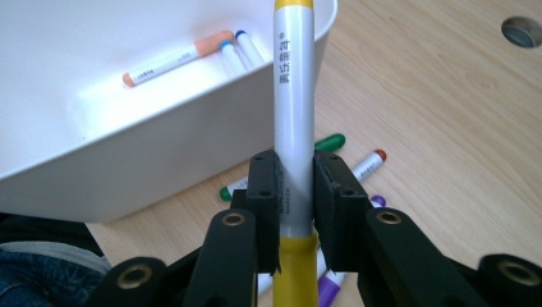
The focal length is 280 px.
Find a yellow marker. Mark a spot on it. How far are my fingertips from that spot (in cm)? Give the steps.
Where the fingertips would meet: pixel (292, 169), depth ≈ 11.2 cm
Yellow marker: pixel (294, 284), depth ≈ 9.2 cm
Ahead = object depth - fingertip depth = 9.2 - 11.2 = -2.0 cm
Right of the fingertips ≈ -0.1 cm
Down from the fingertips ≈ 3.7 cm
Straight-line distance = √(ahead² + right² + down²) = √((-2.0)² + (-0.1)² + 3.7²) = 4.2 cm
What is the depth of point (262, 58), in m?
0.31
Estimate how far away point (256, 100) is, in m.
0.17
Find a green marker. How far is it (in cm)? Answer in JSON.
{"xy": [331, 143], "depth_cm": 27.2}
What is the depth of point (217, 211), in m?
0.27
